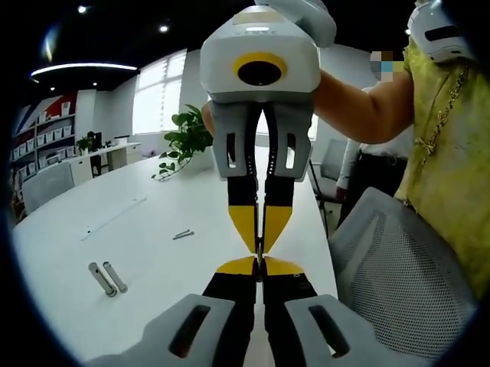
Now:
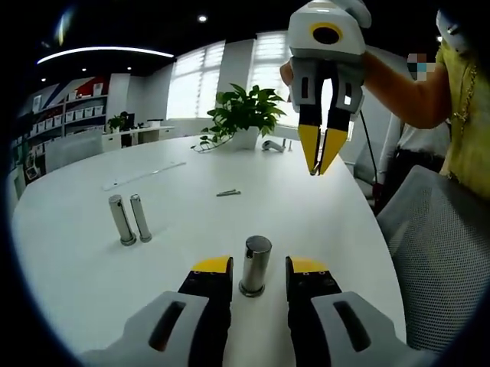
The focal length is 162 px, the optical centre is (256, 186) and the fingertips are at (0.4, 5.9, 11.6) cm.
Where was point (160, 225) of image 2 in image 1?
[132, 275]
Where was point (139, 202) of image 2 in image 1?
[111, 267]
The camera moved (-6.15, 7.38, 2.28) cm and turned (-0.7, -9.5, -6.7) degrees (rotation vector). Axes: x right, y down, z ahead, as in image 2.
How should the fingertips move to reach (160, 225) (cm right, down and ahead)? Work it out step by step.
Same point in image 1: (132, 275)
Lens distortion: too large to triangulate
Depth by eye ≈ 20.6 cm
Right of the camera ≈ -14.4 cm
Down from the camera ≈ 5.8 cm
Offset = (right, down, depth) - fingertips = (-14.4, 5.8, 20.6) - (0.4, 5.9, 11.6) = (-14.8, -0.1, 9.0) cm
Between the fingers? no
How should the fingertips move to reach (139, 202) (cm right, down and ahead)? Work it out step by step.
Same point in image 1: (111, 267)
Lens distortion: too large to triangulate
Depth by eye ≈ 15.3 cm
Right of the camera ≈ -13.7 cm
Down from the camera ≈ 1.8 cm
Offset = (right, down, depth) - fingertips = (-13.7, 1.8, 15.3) - (0.4, 5.9, 11.6) = (-14.1, -4.1, 3.7) cm
Between the fingers? no
